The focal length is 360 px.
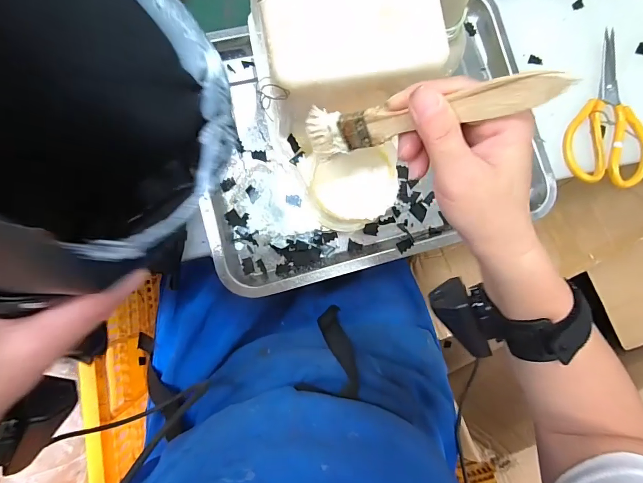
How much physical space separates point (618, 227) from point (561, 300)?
485mm

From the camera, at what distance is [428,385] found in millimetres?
425

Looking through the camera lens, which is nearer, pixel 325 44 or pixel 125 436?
pixel 325 44

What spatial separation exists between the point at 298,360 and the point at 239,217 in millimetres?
168

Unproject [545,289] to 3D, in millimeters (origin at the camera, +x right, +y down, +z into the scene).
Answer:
(141, 30, 225)

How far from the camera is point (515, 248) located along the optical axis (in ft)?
0.692

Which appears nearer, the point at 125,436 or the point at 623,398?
the point at 623,398

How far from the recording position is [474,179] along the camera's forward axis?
0.189 metres

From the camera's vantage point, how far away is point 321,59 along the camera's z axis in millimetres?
251

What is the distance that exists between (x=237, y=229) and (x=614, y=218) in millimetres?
600

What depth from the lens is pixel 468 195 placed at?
0.633ft

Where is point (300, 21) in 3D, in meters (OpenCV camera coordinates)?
(-0.014, -0.152, 0.247)

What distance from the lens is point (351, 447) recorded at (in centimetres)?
22.9

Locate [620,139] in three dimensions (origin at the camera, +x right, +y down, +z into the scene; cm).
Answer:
(36.3, -12.4, 43.5)

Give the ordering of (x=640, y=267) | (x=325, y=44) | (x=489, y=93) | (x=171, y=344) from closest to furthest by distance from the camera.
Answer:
1. (x=489, y=93)
2. (x=325, y=44)
3. (x=171, y=344)
4. (x=640, y=267)

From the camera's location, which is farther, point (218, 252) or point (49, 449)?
point (49, 449)

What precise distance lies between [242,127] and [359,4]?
195 millimetres

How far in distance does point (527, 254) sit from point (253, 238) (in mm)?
266

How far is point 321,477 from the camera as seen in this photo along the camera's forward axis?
0.200 m

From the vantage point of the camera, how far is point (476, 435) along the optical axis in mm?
575

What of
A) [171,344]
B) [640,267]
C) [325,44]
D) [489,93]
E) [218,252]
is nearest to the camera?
[489,93]

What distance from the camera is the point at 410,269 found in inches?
20.62

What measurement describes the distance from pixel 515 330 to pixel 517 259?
0.065 meters
